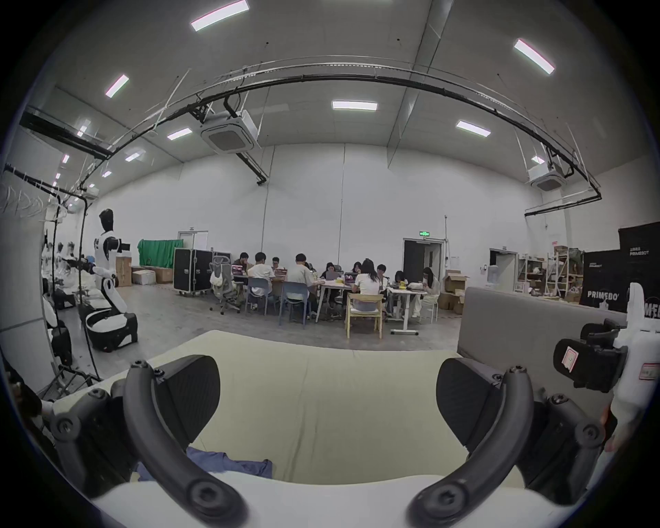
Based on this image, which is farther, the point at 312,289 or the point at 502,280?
the point at 502,280

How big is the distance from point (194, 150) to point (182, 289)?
5.720m

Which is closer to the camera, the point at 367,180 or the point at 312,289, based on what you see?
the point at 312,289

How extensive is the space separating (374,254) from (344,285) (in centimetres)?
274.5

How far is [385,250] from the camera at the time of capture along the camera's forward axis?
236.63 inches

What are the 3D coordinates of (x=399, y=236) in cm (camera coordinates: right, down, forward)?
(224.2, -92.1, 599.0)

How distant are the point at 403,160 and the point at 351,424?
7.321 metres

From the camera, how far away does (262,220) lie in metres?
6.226

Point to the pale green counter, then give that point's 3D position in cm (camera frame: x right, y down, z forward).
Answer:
[320,411], at (-3.8, 60.5, 65.9)

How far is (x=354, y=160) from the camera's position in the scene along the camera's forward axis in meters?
6.068

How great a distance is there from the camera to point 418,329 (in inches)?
131.77

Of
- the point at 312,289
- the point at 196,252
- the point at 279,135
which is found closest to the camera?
the point at 312,289

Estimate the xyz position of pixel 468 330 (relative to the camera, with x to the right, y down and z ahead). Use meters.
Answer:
(0.993, 0.475, 1.131)

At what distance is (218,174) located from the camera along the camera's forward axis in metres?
6.340

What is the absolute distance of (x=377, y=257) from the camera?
19.757ft

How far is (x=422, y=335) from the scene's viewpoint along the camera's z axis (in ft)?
9.879

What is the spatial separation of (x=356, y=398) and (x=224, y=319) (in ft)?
10.259

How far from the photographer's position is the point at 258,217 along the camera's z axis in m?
6.235
